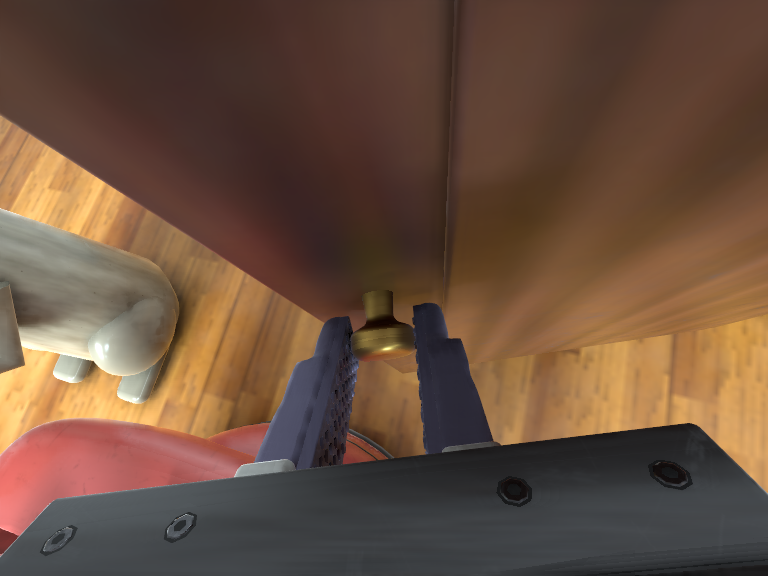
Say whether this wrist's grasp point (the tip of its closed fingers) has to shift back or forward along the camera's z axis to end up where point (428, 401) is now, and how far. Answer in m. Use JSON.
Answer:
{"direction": "back", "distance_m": 0.058}

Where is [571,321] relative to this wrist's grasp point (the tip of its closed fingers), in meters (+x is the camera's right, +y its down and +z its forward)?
(0.122, 0.004, 0.097)

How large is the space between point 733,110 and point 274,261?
95 millimetres

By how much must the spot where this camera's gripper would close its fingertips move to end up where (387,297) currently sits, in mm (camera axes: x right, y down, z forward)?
(1, -14, -11)

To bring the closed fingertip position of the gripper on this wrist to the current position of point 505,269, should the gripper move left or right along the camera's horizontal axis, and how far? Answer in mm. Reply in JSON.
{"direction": "right", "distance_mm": 38}

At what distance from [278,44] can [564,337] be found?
350 millimetres

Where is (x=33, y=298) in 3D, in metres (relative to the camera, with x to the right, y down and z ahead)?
(-0.421, 0.013, 0.456)

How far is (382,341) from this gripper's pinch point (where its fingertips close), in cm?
2.4

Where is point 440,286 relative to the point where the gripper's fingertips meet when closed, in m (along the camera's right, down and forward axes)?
(0.021, -0.018, -0.006)

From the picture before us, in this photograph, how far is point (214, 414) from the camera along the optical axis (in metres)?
0.651

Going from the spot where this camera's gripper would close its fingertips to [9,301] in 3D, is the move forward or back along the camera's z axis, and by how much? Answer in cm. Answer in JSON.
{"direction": "forward", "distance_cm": 26.8}

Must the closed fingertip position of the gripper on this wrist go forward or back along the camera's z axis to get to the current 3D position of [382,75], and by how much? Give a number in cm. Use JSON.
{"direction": "back", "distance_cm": 10.3}

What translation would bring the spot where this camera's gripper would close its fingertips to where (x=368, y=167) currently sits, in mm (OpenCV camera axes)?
(-3, -39, -85)

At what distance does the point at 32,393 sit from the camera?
2.327 ft

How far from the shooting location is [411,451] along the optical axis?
0.592m

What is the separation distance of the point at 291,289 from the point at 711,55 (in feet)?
0.361

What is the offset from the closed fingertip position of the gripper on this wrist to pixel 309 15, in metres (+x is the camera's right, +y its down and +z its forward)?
(-0.008, -0.046, -0.111)

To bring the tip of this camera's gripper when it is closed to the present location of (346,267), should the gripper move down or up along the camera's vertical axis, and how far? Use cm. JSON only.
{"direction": "up", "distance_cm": 2.4}

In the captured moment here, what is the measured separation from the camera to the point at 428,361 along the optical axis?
0.360 ft

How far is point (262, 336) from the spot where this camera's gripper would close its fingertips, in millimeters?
573
